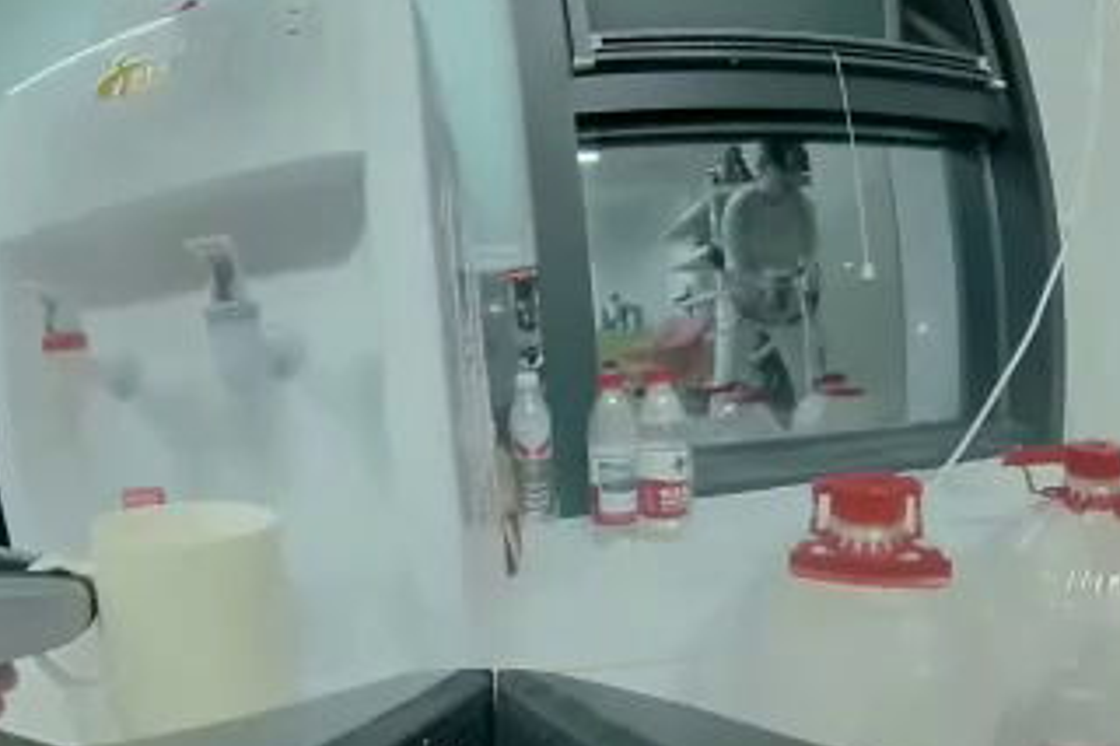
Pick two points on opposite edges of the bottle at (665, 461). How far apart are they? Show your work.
True size ≈ 21.3 cm
Edges: (665, 373), (665, 534)
Apparent size = 534 - 373 = 161 px
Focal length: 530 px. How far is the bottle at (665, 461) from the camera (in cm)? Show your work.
Distance = focal length × true size / apparent size = 530 × 21.3 / 161 = 70.1 cm
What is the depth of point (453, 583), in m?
0.258
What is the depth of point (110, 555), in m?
0.172
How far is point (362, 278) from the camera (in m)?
0.273
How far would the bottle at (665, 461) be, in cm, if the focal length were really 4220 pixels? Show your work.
Distance = focal length × true size / apparent size = 4220 × 21.3 / 161 = 558.3 cm
